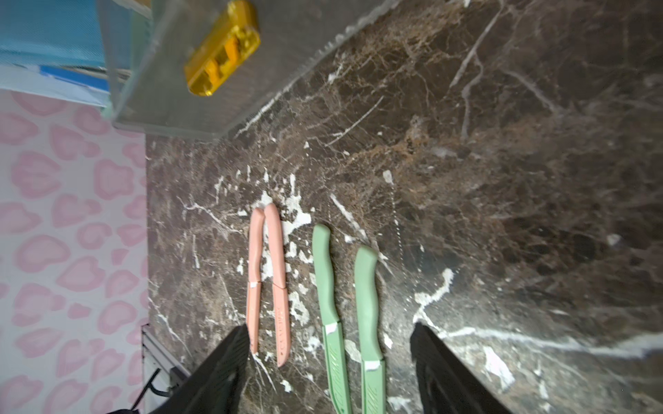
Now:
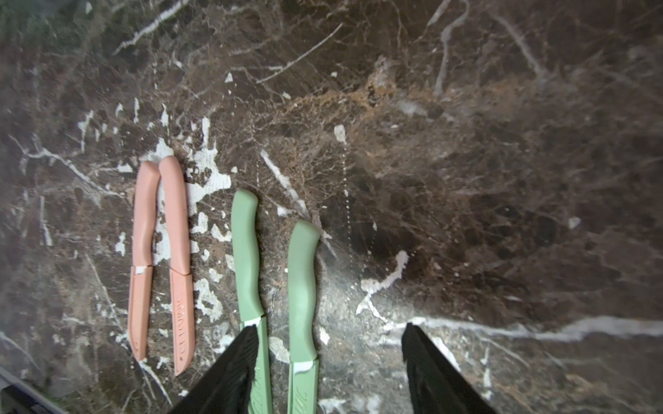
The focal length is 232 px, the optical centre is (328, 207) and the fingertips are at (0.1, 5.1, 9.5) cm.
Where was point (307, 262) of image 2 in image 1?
[369, 278]
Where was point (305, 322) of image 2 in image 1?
[371, 328]
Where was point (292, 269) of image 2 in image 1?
[358, 284]
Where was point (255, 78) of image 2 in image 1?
[323, 143]
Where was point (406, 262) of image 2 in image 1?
[452, 278]
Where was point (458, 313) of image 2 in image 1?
[506, 325]
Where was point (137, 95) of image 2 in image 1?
[248, 163]
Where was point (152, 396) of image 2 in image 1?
[262, 383]
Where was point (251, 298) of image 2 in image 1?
[329, 307]
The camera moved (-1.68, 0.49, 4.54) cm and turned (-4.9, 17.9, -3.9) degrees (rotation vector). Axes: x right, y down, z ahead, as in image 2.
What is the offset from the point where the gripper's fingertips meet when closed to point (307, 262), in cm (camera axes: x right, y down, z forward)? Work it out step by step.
In image 1: (369, 278)
Lens distortion: small
Without the rotation = (369, 278) rotated by (4.9, -17.9, 3.9) degrees = (292, 257)
Disparity in x = 292 − 307 = -15 px
Pixels from centre = 292 − 328 = -36 px
Depth = (focal length × move right − pixels from centre × move ahead) / disparity = (232 × (-1.68) − (-36) × 4.54) / (-15) = (-389.76 − (-163.44)) / (-15) = -226.32 / (-15) = 15.1 cm
Right of the camera ≈ -1.4 cm
Down from the camera ≈ 3.3 cm
From the fingertips = (right, down, depth) − fingertips = (-1.4, 3.3, 15.1) − (0.1, 5.1, 9.5) = (-1.5, -1.8, 5.6) cm
Would closing now pinch that exact spot? no
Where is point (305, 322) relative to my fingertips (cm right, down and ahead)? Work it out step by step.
In image 1: (371, 328)
Lens distortion: small, but non-square pixels can throw off triangulation
Depth ≈ 15.0 cm
Right of the camera ≈ -1.5 cm
Down from the camera ≈ 6.9 cm
From the fingertips = (right, down, depth) − fingertips = (-1.5, 6.9, 15.0) − (0.1, 5.1, 9.5) = (-1.6, 1.8, 5.5) cm
Would closing now pinch that exact spot? no
